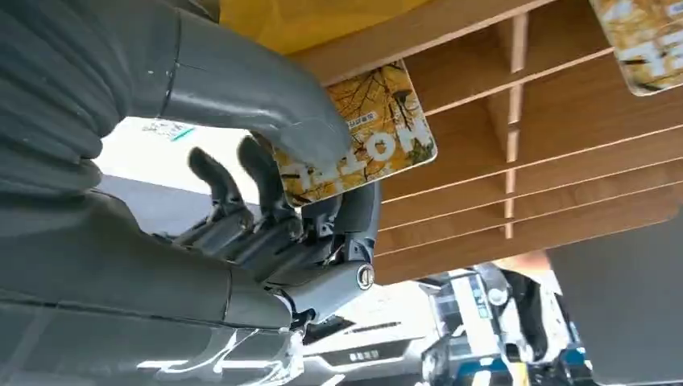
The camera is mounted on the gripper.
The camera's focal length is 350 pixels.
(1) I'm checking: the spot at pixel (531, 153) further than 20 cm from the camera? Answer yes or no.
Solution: no
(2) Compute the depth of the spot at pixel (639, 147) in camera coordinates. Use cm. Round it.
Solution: It's about 18 cm away.
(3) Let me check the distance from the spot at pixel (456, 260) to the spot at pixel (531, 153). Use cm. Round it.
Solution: Roughly 10 cm.
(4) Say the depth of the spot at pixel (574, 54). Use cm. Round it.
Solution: 13 cm, roughly.
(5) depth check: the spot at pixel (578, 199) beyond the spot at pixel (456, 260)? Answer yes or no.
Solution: no
